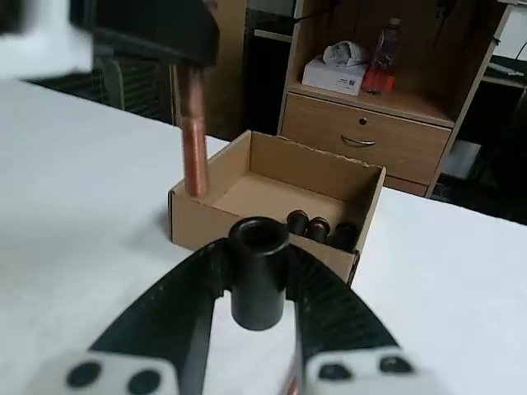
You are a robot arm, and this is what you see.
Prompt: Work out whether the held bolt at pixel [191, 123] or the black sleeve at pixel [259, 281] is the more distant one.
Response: held bolt

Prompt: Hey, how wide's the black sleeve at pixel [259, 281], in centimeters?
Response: 1.8

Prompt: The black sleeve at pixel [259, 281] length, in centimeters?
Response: 4.4

